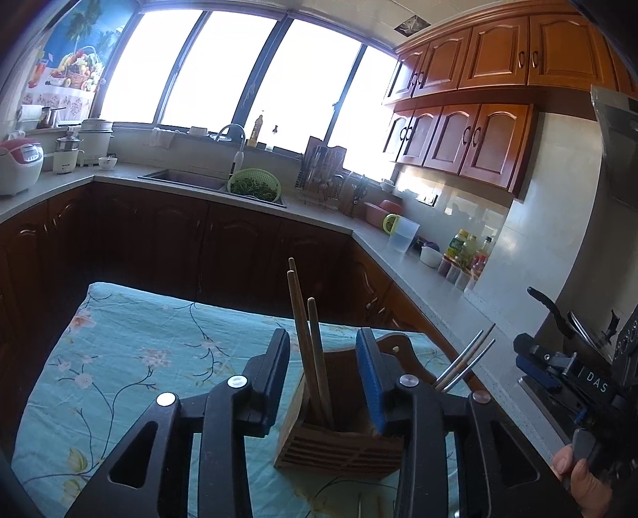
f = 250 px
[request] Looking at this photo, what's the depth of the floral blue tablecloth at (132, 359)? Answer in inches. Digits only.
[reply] 10.5
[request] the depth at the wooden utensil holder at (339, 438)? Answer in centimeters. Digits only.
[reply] 17.2
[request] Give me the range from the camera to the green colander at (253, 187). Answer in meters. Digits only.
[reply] 1.370
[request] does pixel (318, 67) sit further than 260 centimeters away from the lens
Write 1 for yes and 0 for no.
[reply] 0
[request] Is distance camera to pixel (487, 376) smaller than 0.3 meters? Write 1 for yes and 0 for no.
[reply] 0
